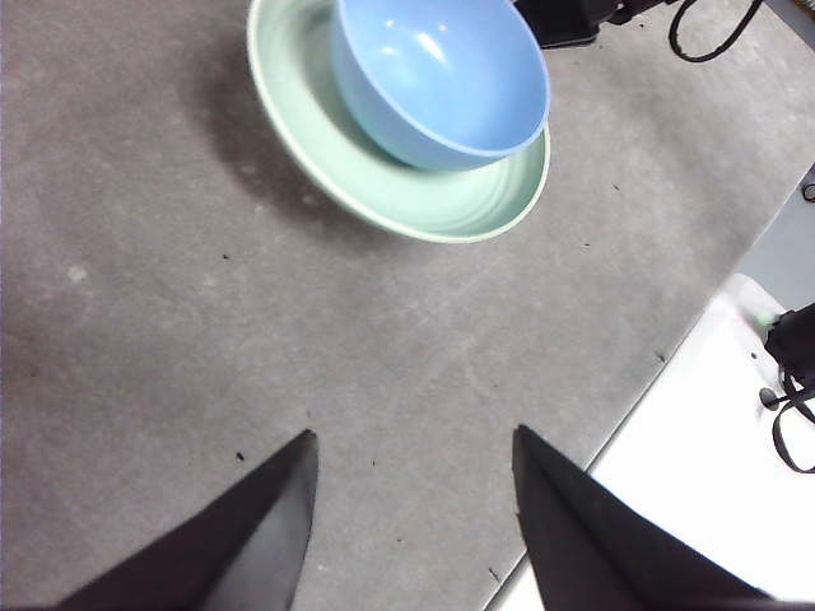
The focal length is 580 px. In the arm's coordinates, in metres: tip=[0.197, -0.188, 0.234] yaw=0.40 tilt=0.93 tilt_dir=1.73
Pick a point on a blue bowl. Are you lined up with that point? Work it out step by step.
Blue bowl: at (442, 79)
Spot straight below the gripper: (294, 567)
Error right in the image ≈ 0.068 m
Error up in the image ≈ 0.331 m
Image right, in the arm's axes = (cos(yaw), sin(yaw)) = (cos(0.40), sin(0.40)) = (0.921, 0.389)
Image up, in the arm's axes = (-sin(yaw), cos(yaw)) = (-0.389, 0.921)
Move = error right * image right + error up * image up = 0.068 * (0.921, 0.389) + 0.331 * (-0.389, 0.921) = (-0.066, 0.331) m
New position = tip + move = (0.197, -0.188) + (-0.066, 0.331) = (0.131, 0.143) m
Length of the move = sqrt((-0.066)^2 + 0.331^2) = 0.338 m
Lined up (within 0.02 m)? 0.338 >= 0.02, so no
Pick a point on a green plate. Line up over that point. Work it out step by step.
Green plate: at (474, 204)
Spot straight below the gripper: (294, 567)
Error right in the image ≈ 0.101 m
Error up in the image ≈ 0.242 m
Image right, in the arm's axes = (cos(yaw), sin(yaw)) = (cos(0.40), sin(0.40)) = (0.921, 0.389)
Image up, in the arm's axes = (-sin(yaw), cos(yaw)) = (-0.389, 0.921)
Move = error right * image right + error up * image up = 0.101 * (0.921, 0.389) + 0.242 * (-0.389, 0.921) = (-0.001, 0.262) m
New position = tip + move = (0.197, -0.188) + (-0.001, 0.262) = (0.196, 0.074) m
Length of the move = sqrt((-0.001)^2 + 0.262^2) = 0.262 m
Lined up already (within 0.02 m)? 0.262 >= 0.02, so no
